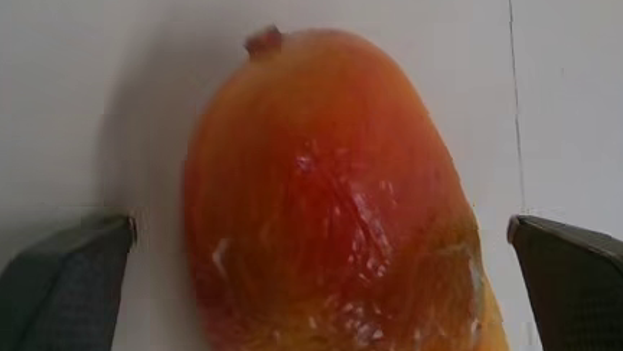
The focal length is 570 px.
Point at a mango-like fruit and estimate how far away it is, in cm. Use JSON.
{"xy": [346, 270], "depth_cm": 8.1}
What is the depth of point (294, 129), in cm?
7.9
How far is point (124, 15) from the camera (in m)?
0.107
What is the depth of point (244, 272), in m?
0.084
